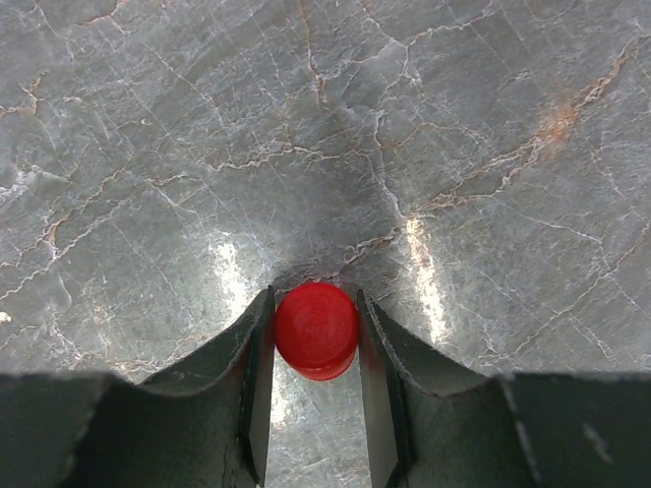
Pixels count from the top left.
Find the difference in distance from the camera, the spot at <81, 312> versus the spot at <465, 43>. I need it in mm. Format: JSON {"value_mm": 27}
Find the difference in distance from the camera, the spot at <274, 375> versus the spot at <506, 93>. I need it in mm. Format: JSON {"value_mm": 23}
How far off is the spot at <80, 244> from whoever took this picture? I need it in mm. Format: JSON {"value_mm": 158}
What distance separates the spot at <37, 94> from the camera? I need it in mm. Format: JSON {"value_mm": 150}
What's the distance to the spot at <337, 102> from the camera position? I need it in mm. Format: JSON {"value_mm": 142}
